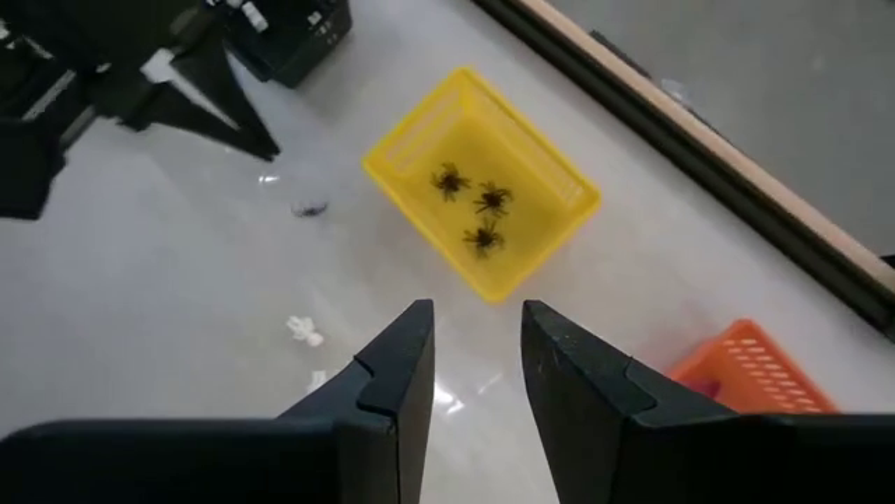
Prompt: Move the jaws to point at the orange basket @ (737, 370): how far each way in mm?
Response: right 209 mm, down 148 mm

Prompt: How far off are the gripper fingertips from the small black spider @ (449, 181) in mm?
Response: 293 mm

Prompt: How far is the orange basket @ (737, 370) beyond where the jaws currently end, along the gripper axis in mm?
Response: 190 mm

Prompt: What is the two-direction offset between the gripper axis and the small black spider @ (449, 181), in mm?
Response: left 7 mm, down 27 mm

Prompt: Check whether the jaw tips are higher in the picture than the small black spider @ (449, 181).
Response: no

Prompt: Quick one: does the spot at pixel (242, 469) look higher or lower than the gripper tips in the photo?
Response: lower

